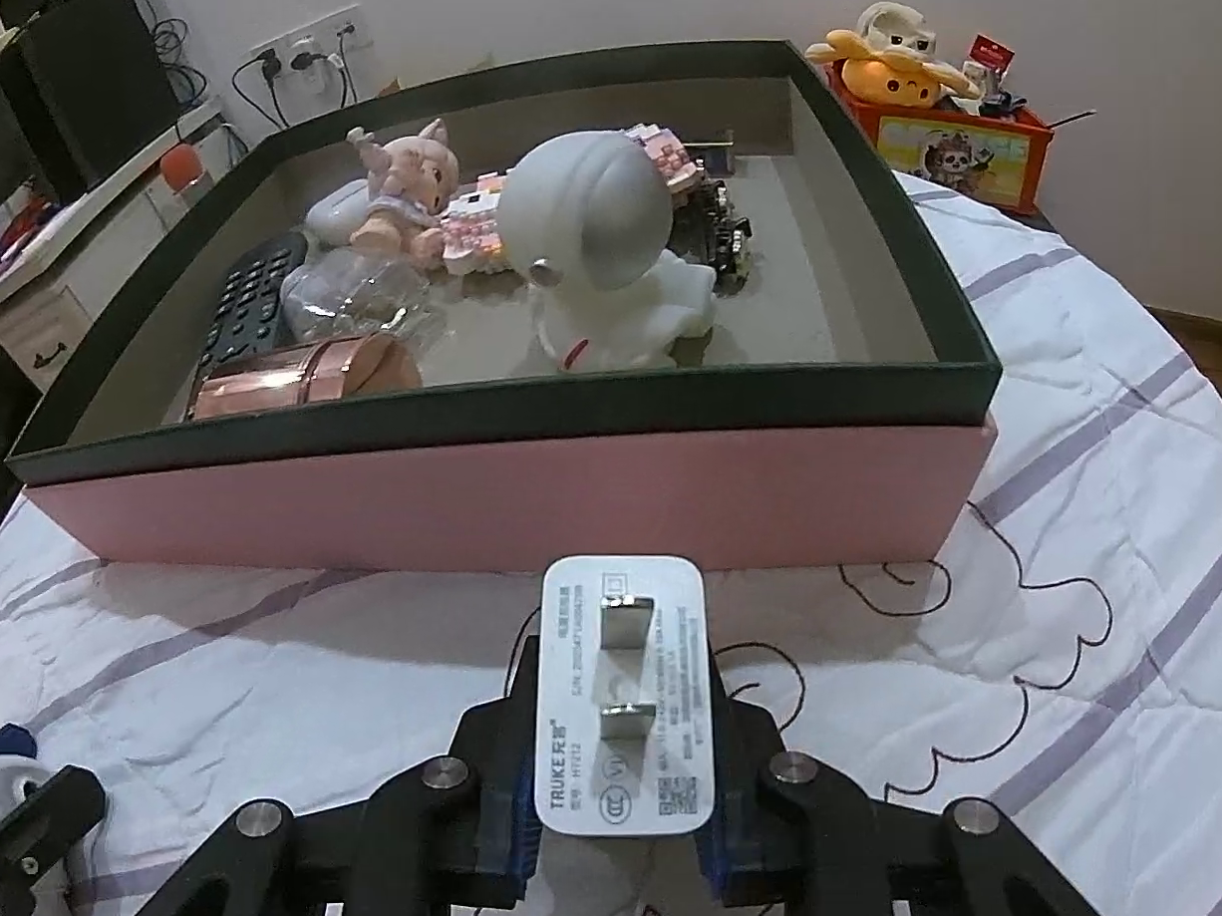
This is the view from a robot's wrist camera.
To shift the view from the white rectangular charger block located at 621,713 toward the black remote, should the camera pan left or right?
[1] left
[2] right
1
If you stood behind the lens, would the black remote be on your right compared to the white rectangular charger block located at 621,713?
[1] no
[2] yes
1
First claim: the white rectangular charger block located at 621,713 is nearer the camera than the black remote. Second claim: the black remote is nearer the camera than the white rectangular charger block located at 621,713. Which is false, the second claim or the first claim?
[1] the first claim
[2] the second claim
2
Should someone behind the camera, looking the same way, grab the box located at 825,429 with their left or right hand to avoid reaching across their body?
[1] left
[2] right
2
